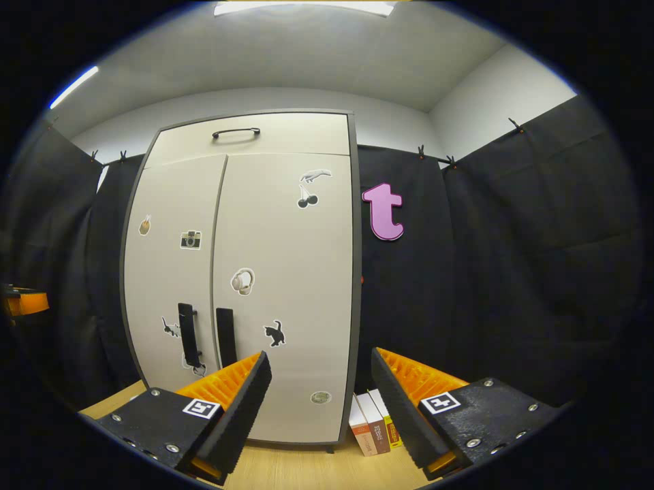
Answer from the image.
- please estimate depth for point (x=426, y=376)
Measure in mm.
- 87 mm.
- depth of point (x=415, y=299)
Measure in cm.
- 79.1 cm.
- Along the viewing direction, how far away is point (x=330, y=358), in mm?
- 237 mm.
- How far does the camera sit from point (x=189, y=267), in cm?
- 22.5 cm.
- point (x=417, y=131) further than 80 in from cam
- No.
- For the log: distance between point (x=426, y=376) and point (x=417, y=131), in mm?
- 1815 mm.
